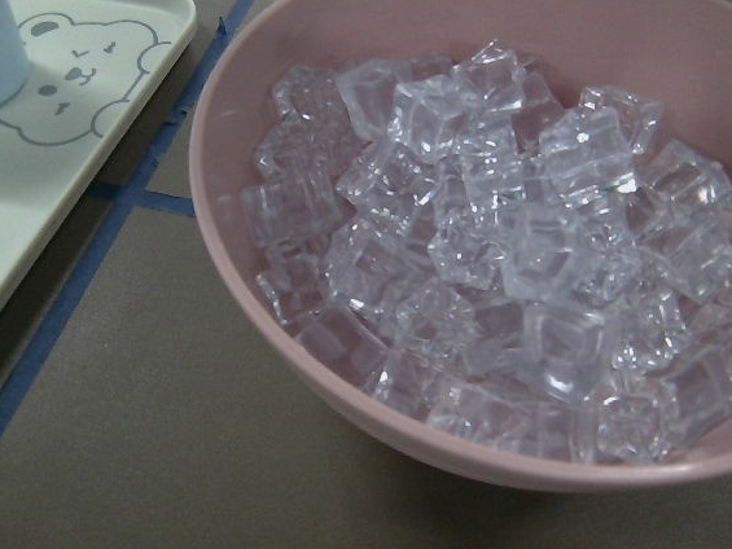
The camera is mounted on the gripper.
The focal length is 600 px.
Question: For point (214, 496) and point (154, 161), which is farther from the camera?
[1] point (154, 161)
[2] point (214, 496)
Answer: 1

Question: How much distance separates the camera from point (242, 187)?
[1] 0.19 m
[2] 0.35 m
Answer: 1

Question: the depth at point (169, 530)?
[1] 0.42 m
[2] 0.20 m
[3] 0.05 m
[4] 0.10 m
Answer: 2

